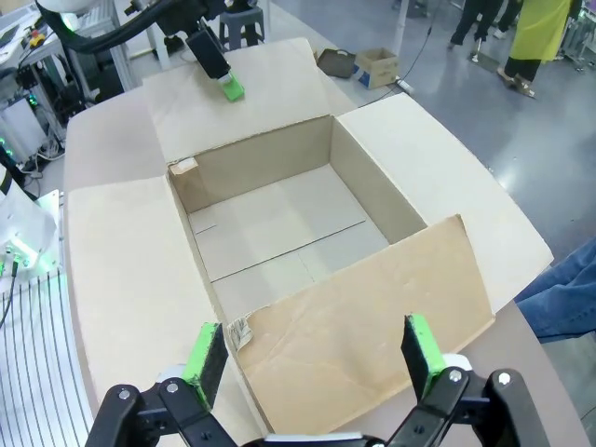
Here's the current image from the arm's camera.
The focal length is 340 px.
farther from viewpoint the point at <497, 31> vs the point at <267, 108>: point at <497, 31>
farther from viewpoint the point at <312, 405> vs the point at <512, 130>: point at <512, 130>
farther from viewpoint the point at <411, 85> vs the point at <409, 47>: point at <409, 47>
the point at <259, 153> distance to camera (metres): 0.5
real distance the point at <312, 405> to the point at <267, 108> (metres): 0.4
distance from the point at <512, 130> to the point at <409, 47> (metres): 1.2
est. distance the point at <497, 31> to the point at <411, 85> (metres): 1.5
